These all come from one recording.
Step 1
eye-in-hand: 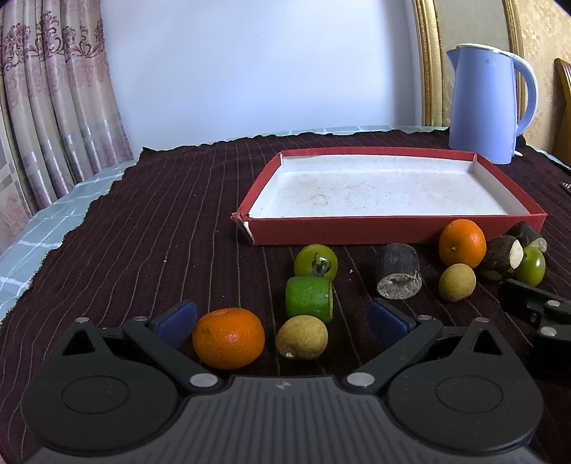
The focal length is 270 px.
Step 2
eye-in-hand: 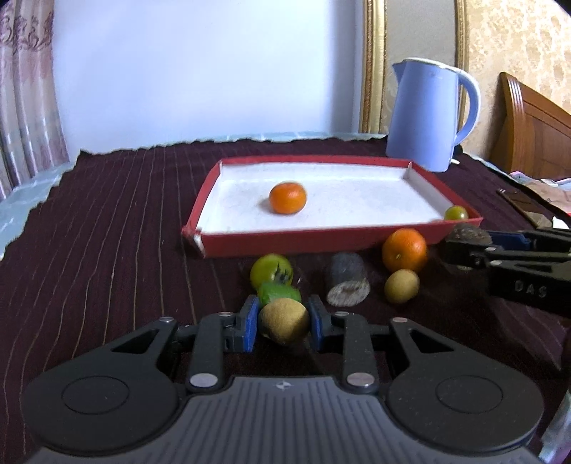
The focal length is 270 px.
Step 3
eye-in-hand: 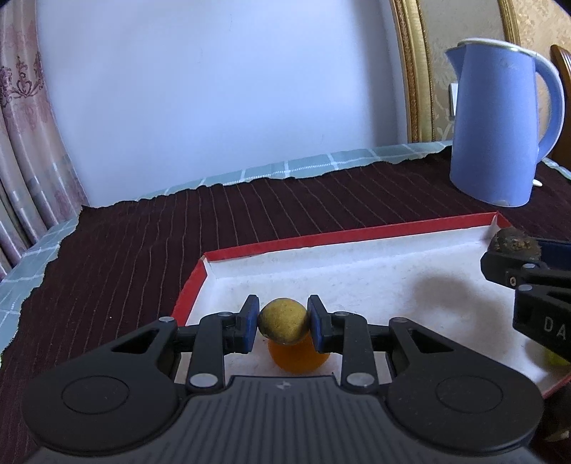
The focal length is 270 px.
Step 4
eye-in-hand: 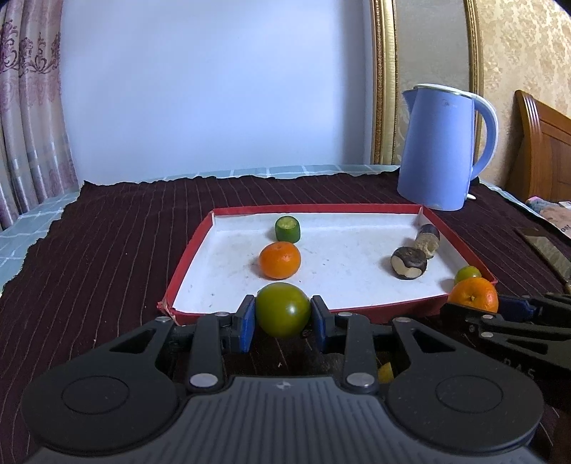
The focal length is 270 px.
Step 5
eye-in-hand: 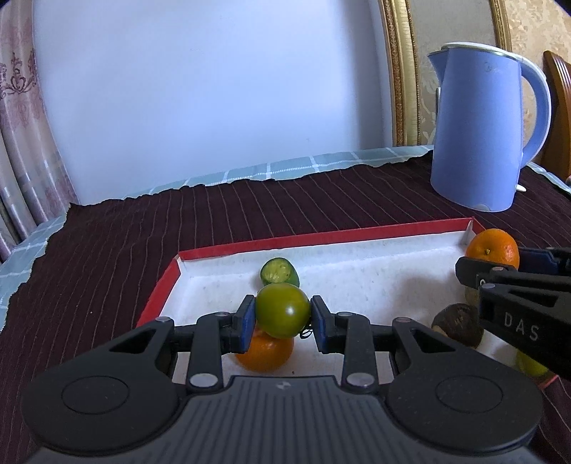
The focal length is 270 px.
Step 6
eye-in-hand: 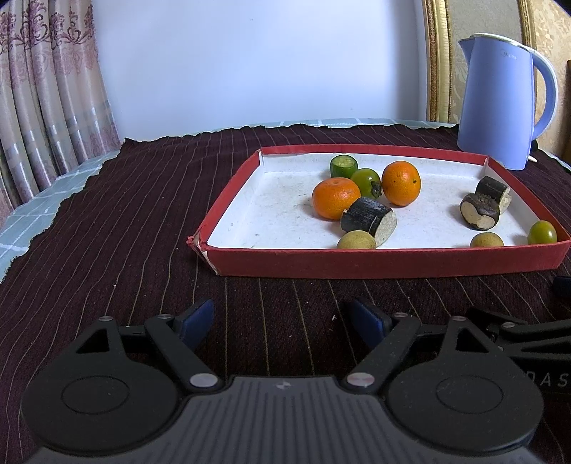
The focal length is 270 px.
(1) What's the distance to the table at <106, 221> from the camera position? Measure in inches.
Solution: 11.5 inches
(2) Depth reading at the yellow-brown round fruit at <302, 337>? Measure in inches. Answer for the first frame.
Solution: 5.6 inches
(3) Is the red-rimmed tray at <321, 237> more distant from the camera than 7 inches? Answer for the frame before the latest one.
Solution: Yes
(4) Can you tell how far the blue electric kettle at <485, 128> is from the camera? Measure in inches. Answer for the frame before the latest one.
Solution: 9.9 inches
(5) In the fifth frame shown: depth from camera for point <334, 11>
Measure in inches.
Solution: 20.4 inches
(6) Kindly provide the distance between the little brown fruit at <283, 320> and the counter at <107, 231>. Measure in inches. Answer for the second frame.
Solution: 10.8 inches
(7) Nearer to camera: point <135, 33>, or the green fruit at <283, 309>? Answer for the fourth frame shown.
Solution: The green fruit at <283, 309>
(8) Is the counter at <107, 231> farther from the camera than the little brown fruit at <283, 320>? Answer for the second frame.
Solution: Yes
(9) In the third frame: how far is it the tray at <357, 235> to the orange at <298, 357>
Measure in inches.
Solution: 5.0 inches
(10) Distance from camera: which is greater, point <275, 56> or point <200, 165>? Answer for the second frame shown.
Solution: Point <275, 56>
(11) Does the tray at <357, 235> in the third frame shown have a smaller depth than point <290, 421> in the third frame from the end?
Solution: No
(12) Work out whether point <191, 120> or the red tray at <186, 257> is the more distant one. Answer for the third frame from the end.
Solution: Point <191, 120>
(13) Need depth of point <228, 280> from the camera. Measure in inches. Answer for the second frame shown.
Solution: 8.8 inches
